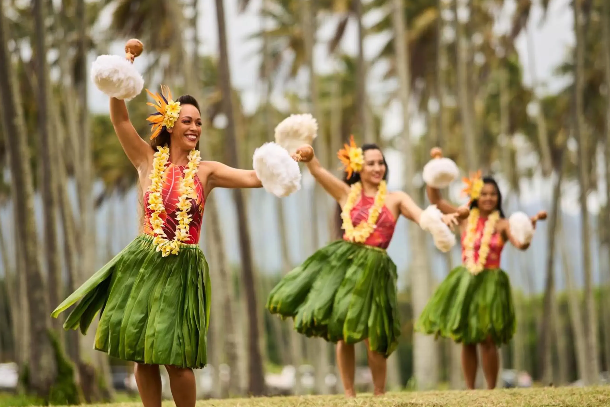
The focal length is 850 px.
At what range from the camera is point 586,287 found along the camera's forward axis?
64.7ft

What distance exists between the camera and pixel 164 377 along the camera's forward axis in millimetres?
41451

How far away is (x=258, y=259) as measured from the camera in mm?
50187

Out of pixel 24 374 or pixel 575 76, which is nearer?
pixel 24 374

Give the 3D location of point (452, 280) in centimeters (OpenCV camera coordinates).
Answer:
(136, 71, 783)

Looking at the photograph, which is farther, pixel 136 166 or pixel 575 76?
pixel 575 76

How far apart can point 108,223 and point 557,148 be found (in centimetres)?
2124

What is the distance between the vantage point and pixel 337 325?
6.50 m

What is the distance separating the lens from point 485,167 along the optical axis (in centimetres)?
3176

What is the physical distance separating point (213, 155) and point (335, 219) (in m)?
27.3

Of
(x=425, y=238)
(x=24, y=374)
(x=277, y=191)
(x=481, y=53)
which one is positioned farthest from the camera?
(x=481, y=53)

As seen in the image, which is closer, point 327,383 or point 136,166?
point 136,166

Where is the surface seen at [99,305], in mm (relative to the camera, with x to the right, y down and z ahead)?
(-1196, 595, 4954)

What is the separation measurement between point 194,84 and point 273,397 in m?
11.6

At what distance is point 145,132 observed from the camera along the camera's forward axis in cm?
2903

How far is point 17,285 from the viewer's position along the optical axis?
23374mm

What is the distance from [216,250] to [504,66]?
14820mm

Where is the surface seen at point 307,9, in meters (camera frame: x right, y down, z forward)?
(0.06, -5.21, 22.82)

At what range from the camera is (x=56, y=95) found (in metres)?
27.6

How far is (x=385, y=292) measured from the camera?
673cm

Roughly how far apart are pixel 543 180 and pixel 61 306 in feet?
104

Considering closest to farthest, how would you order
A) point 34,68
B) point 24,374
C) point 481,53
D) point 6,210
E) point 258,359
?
point 24,374
point 258,359
point 34,68
point 481,53
point 6,210

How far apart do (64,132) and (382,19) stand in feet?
35.8
